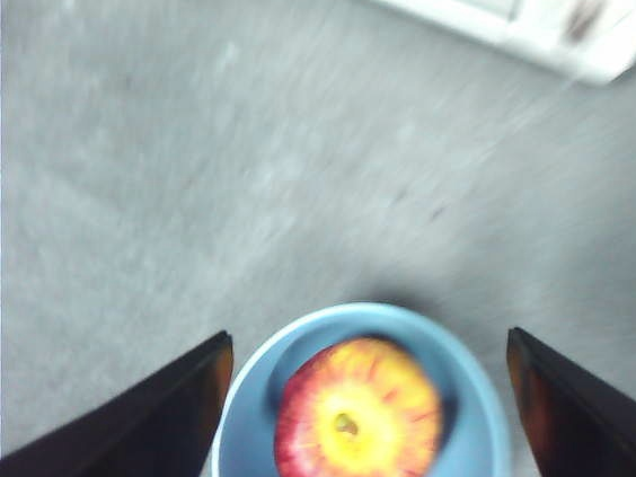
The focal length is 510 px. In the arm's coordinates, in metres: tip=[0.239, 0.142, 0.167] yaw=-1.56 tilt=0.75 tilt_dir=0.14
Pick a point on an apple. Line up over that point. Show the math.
Apple: pixel (355, 427)
Going straight down, the gripper lands at: (395, 378)
Error right in the picture ≈ -0.016 m
Error up in the picture ≈ -0.019 m
Picture right, in the arm's axes = (cos(yaw), sin(yaw)) = (cos(-1.56), sin(-1.56)) = (0.011, -1.000)
Picture up, in the arm's axes = (-sin(yaw), cos(yaw)) = (1.000, 0.011)
Move = error right × picture right + error up × picture up = -0.016 × (0.011, -1.000) + (-0.019) × (1.000, 0.011) = (-0.019, 0.016) m
Goal = tip + move = (0.239, 0.142) + (-0.019, 0.016) = (0.220, 0.158) m
Length of the move = √((-0.019)² + 0.016²) = 0.025 m
Lined up already (within 0.02 m)? 0.025 ≥ 0.02, so no
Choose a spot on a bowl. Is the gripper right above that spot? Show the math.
Bowl: pixel (480, 407)
Going straight down, the gripper lands at: (395, 378)
Error right in the picture ≈ 0.036 m
Error up in the picture ≈ -0.010 m
Picture right, in the arm's axes = (cos(yaw), sin(yaw)) = (cos(-1.56), sin(-1.56)) = (0.011, -1.000)
Picture up, in the arm's axes = (-sin(yaw), cos(yaw)) = (1.000, 0.011)
Move = error right × picture right + error up × picture up = 0.036 × (0.011, -1.000) + (-0.010) × (1.000, 0.011) = (-0.010, -0.036) m
Goal = tip + move = (0.239, 0.142) + (-0.010, -0.036) = (0.229, 0.106) m
Length of the move = √((-0.010)² + (-0.036)²) = 0.037 m
Lined up (within 0.02 m)? 0.037 ≥ 0.02, so no
